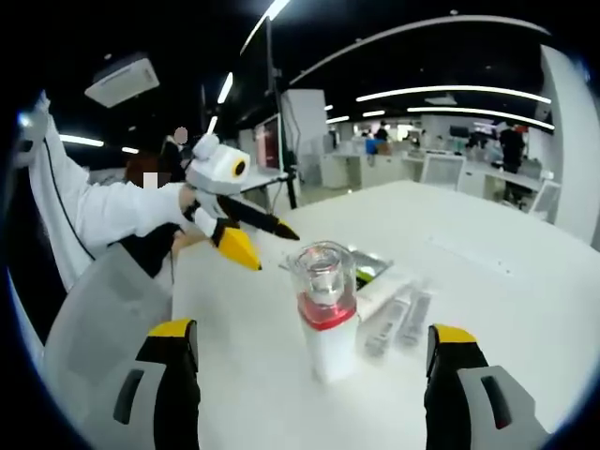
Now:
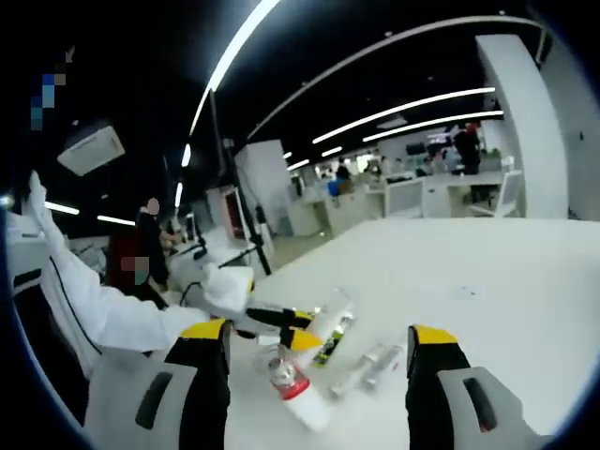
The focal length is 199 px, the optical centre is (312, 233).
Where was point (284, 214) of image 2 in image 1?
[316, 162]
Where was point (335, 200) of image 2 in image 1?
[370, 158]
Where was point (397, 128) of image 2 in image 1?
[445, 107]
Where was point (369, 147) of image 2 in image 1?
[412, 118]
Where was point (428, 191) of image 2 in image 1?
[466, 173]
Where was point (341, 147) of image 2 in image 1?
[384, 112]
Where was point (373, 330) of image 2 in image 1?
[408, 279]
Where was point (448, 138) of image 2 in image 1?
[494, 131]
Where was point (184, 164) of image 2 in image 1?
[220, 100]
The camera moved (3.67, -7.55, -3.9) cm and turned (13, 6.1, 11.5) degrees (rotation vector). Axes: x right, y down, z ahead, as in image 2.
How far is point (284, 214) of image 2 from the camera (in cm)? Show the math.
Same point in image 1: (316, 162)
Lens distortion: small
Corrected for the turn = (316, 162) rotated by (-13, -6.1, -11.5) degrees = (286, 212)
Disparity in x = 286 - 284 = 2 px, too small to triangulate
Depth ≈ 436.9 cm
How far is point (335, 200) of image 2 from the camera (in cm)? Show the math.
Same point in image 1: (370, 158)
Lens distortion: too large to triangulate
Depth ≈ 294.4 cm
